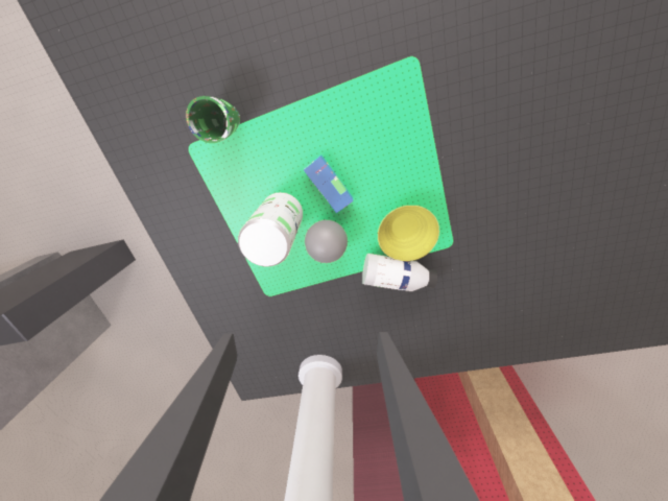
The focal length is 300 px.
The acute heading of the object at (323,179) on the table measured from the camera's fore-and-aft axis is 42°.
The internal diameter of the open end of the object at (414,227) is 8.9 centimeters.
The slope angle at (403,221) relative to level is 1°.
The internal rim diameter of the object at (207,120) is 4.6 centimeters.
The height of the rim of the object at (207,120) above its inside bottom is 6.7 centimeters.
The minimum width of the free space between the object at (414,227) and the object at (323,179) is 5.2 centimeters.
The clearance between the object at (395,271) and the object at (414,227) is 0.6 centimeters.
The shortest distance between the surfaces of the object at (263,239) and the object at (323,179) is 4.0 centimeters.
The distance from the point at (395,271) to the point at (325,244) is 12.1 centimeters.
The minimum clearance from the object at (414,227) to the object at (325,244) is 4.6 centimeters.
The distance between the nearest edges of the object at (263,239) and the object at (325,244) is 1.3 centimeters.
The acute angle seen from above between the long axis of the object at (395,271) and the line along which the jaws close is 8°.
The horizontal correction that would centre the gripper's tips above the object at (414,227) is 13.5 centimeters.
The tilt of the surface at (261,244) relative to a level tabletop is 0°.
